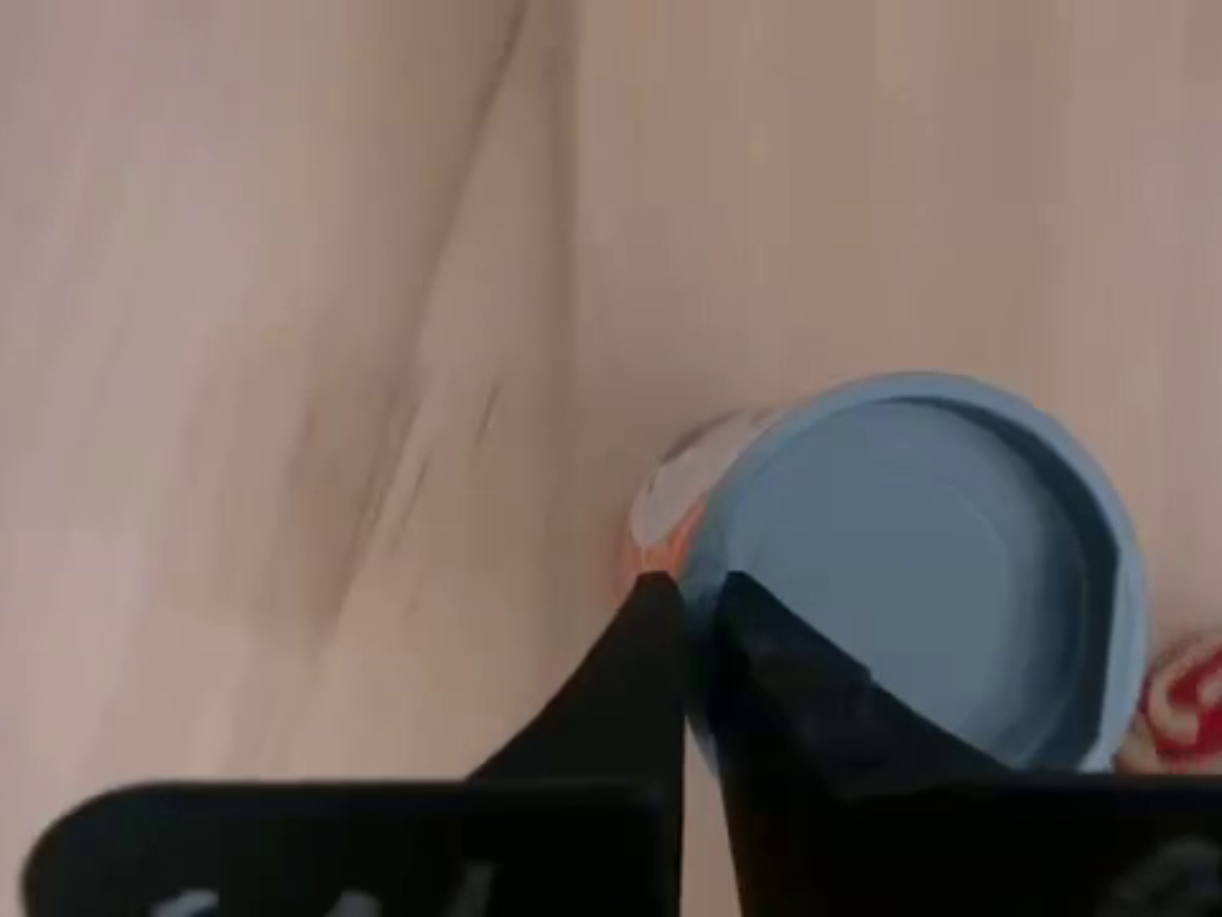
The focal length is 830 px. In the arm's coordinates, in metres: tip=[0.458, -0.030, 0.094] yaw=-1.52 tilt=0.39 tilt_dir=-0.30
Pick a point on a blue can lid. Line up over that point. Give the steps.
Blue can lid: pixel (933, 566)
Spot straight below the gripper: (607, 539)
Offset right in the image ~ 0.033 m
Offset up in the image ~ 0.004 m
Image right, in the arm's axes = (cos(yaw), sin(yaw)) = (cos(-1.52), sin(-1.52)) = (0.051, -0.999)
Image up, in the arm's axes = (-sin(yaw), cos(yaw)) = (0.999, 0.051)
Move = offset right * image right + offset up * image up = 0.033 * (0.051, -0.999) + 0.004 * (0.999, 0.051) = (0.006, -0.033) m
Target = tip + move = (0.458, -0.030) + (0.006, -0.033) = (0.464, -0.063) m
Distance to move = sqrt(0.006**2 + (-0.033)**2) = 0.034 m
Lined up before moving (within 0.02 m)? 0.034 >= 0.02, so no
